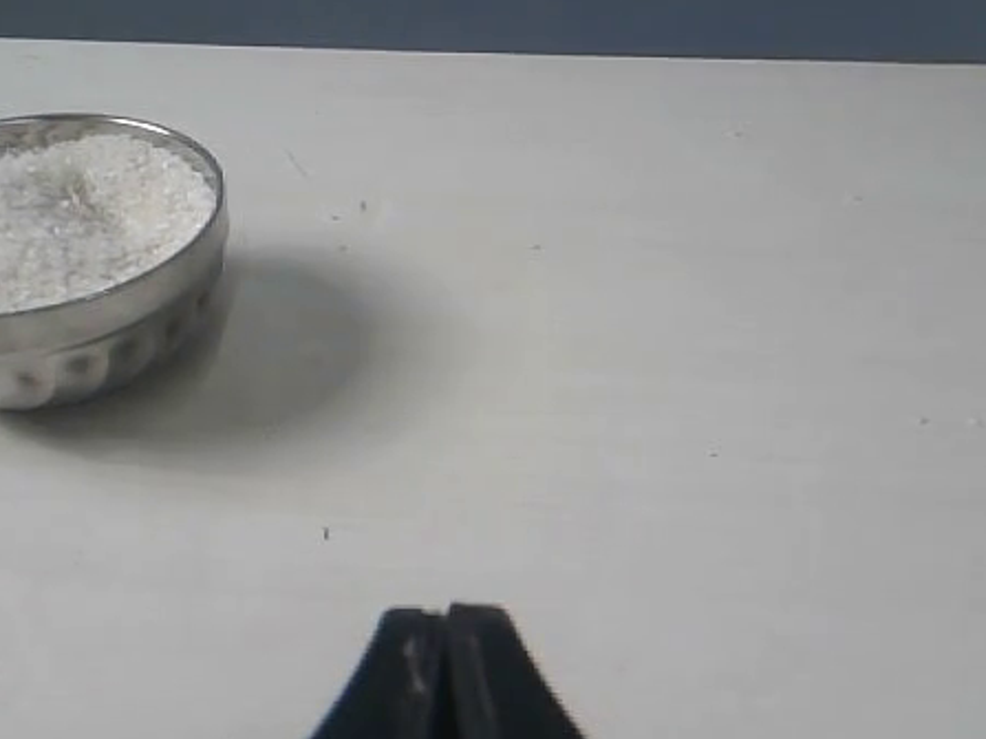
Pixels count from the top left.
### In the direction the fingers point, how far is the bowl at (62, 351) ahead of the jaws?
~0.234 metres

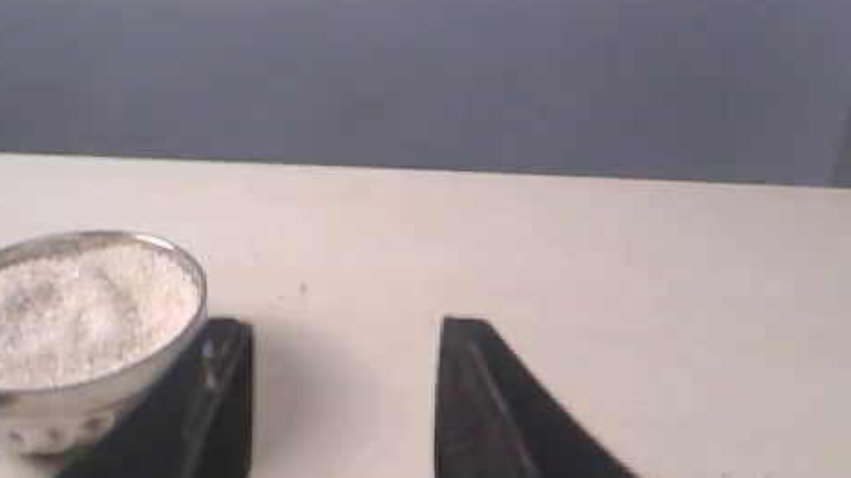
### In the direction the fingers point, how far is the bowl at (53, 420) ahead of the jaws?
~0.230 metres

